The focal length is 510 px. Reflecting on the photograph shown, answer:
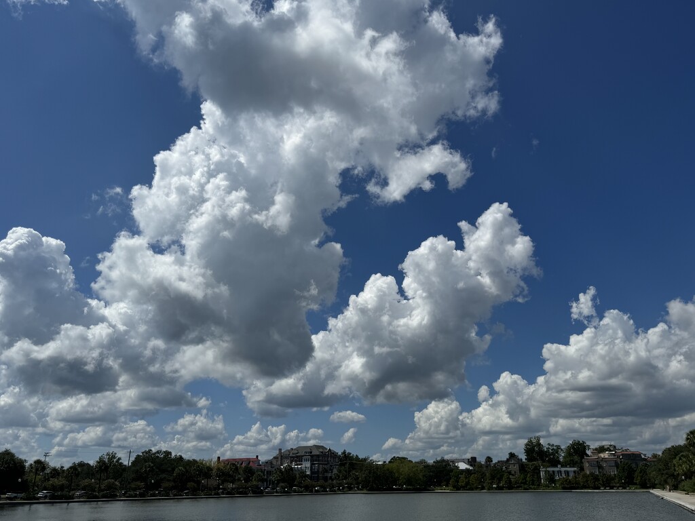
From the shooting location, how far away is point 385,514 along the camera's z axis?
231ft

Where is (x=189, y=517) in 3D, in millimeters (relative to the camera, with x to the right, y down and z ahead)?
(-20596, 33619, 66000)

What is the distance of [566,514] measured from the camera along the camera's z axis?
214 ft

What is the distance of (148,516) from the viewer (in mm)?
68312

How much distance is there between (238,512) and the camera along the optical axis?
76.1 meters

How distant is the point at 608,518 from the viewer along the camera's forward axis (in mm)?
57688

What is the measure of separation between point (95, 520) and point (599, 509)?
2652 inches

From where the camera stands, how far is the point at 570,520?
188 feet

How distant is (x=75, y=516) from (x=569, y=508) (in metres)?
70.5

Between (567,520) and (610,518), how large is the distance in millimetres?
5029

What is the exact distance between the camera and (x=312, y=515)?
68.6m

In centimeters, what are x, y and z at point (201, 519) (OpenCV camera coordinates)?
(-1851, 3277, 6400)

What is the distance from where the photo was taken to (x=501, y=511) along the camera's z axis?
238 feet

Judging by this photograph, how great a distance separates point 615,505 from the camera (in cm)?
7956

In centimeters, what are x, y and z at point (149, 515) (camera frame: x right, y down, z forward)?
(-2768, 3566, 7075)
